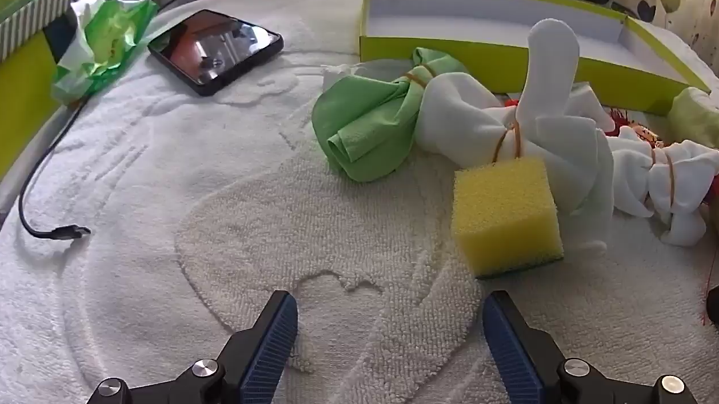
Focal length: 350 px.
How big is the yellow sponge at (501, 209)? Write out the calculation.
True span ≈ 4.0 cm
Edge pixels: (491, 163), (515, 270)
Span in pixels = sqrt((515 - 491)^2 + (270 - 163)^2) = 110 px
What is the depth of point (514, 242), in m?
0.11
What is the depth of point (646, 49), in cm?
25.5
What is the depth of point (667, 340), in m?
0.11
